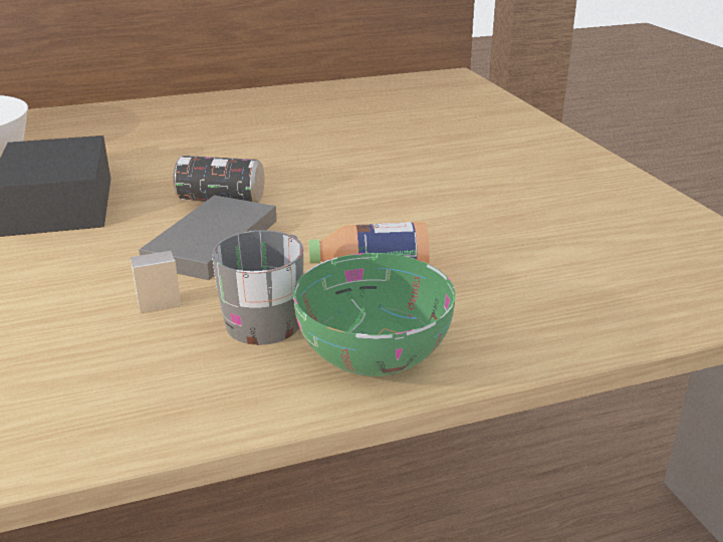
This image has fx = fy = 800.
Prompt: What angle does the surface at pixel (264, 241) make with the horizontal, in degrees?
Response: 89 degrees.

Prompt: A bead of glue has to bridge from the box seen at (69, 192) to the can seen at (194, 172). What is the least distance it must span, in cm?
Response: 10.0 centimeters.

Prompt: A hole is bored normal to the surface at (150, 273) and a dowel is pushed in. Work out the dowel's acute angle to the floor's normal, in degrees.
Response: 90 degrees.

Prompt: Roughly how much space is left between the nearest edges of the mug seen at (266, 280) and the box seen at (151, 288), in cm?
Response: 6.0 centimeters.

